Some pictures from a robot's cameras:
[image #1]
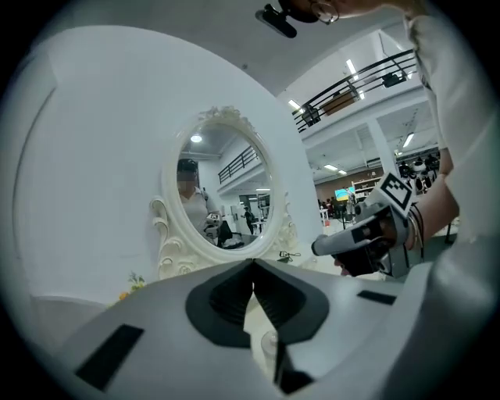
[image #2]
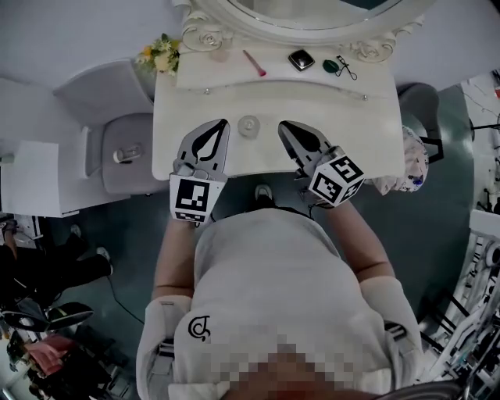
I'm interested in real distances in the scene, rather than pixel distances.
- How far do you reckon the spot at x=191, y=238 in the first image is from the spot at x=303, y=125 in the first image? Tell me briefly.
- ~354 centimetres
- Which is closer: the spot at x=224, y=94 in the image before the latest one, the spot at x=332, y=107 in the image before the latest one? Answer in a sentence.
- The nearer one is the spot at x=224, y=94 in the image before the latest one.
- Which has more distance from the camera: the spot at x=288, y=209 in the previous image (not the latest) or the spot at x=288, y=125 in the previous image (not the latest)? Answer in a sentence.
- The spot at x=288, y=125 in the previous image (not the latest) is more distant.
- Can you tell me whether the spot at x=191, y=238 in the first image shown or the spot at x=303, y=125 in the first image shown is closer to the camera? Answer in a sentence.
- Pretty sure it's the spot at x=191, y=238 in the first image shown.
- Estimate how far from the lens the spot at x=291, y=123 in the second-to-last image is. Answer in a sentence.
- It's about 96 centimetres away.
